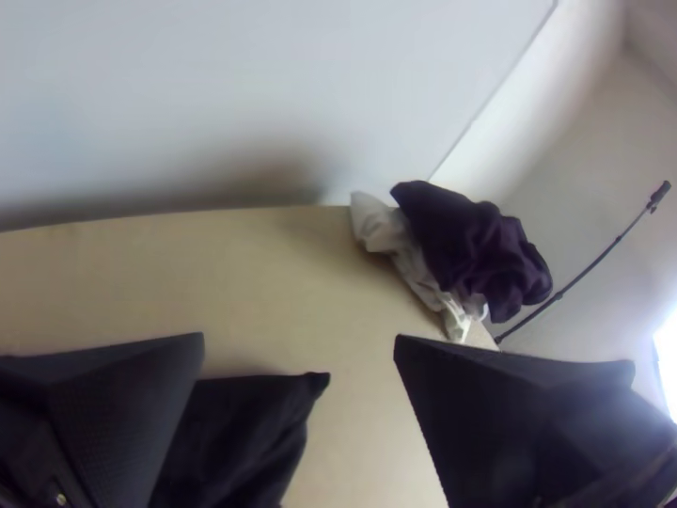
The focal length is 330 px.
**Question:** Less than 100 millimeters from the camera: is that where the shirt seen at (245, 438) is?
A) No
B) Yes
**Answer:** A) No

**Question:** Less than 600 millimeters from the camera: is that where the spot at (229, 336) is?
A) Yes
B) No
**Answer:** A) Yes

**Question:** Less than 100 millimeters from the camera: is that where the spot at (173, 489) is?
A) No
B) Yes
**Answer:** A) No

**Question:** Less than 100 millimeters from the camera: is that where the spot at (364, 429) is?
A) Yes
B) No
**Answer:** B) No

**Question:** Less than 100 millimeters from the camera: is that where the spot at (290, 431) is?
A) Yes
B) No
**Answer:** B) No

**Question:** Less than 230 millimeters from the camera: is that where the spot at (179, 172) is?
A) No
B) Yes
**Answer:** A) No

